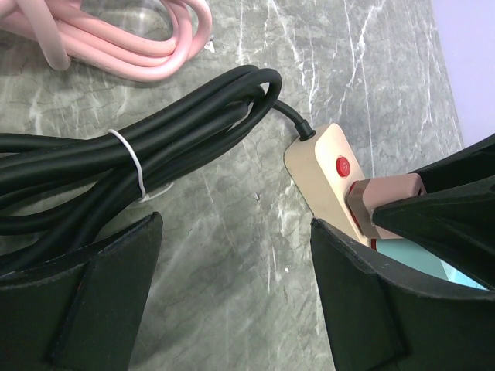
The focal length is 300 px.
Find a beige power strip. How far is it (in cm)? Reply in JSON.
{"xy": [323, 168], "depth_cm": 21.0}
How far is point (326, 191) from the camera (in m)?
0.22
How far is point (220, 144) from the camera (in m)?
0.16
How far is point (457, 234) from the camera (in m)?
0.17
